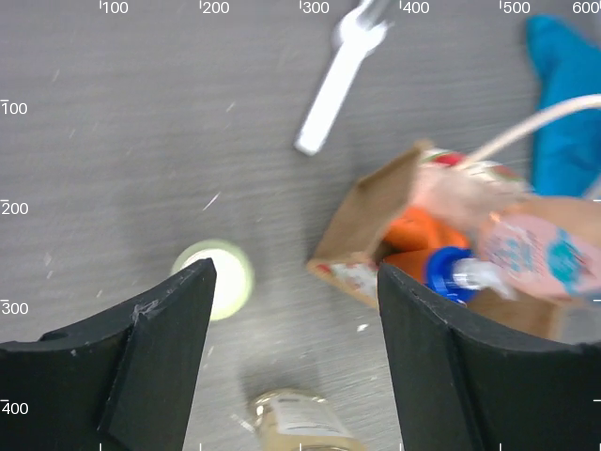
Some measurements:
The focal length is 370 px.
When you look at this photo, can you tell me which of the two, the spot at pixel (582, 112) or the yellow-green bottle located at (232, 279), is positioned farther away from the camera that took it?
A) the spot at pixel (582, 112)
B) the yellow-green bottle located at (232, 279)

A)

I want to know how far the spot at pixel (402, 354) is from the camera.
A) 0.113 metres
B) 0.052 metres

A)

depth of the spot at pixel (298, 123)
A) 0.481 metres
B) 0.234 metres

A)

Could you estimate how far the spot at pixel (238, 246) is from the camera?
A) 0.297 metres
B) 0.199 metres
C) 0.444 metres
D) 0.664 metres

C)

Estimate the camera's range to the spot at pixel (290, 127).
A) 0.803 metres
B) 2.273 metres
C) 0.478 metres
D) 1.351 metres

C)

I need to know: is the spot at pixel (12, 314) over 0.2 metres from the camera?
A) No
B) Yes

B)

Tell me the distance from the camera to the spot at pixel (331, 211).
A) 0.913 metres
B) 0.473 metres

B)

